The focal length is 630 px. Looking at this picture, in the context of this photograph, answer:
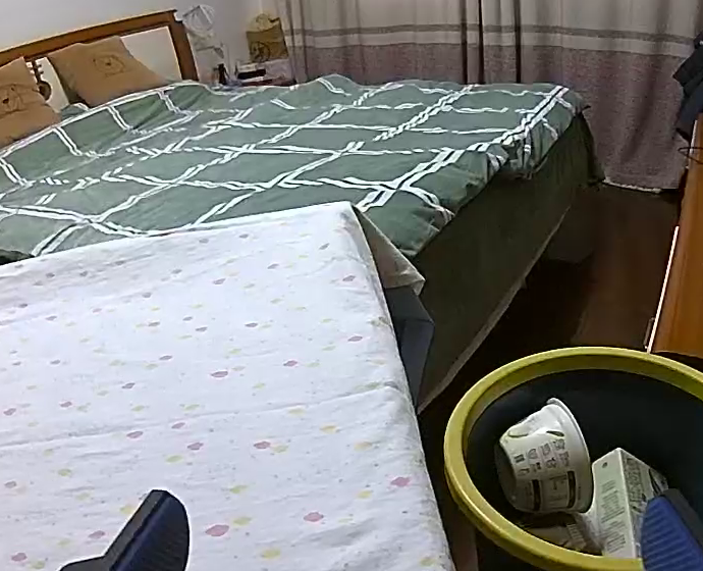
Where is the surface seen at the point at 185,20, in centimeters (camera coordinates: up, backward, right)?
(145.5, -315.2, -92.9)

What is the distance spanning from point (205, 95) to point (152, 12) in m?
0.736

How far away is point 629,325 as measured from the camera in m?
1.852

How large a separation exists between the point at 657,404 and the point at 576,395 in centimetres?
7.0

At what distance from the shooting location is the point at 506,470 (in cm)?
44.6

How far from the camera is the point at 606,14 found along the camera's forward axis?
2.591 m

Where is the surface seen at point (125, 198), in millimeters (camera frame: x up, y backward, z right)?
(227, -1522, -578)

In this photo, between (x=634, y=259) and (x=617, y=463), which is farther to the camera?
(x=634, y=259)

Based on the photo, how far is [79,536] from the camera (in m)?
0.301

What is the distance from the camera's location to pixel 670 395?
45.4cm

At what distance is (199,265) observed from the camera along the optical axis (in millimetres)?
585

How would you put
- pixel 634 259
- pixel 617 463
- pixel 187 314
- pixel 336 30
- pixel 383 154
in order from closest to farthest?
pixel 617 463 < pixel 187 314 < pixel 383 154 < pixel 634 259 < pixel 336 30

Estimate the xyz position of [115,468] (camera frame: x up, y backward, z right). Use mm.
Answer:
(-108, -349, -145)

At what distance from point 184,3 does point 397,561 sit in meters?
3.522

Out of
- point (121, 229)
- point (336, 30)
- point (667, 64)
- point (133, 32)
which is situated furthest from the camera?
point (336, 30)

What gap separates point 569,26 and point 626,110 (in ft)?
1.627

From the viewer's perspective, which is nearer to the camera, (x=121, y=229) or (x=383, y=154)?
(x=121, y=229)

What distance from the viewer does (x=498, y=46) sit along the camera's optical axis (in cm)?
294.0

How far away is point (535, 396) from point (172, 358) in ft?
0.942

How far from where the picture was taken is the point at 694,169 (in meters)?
1.312

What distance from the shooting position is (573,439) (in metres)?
0.426

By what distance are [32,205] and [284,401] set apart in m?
1.496

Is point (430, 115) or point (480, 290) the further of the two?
point (430, 115)
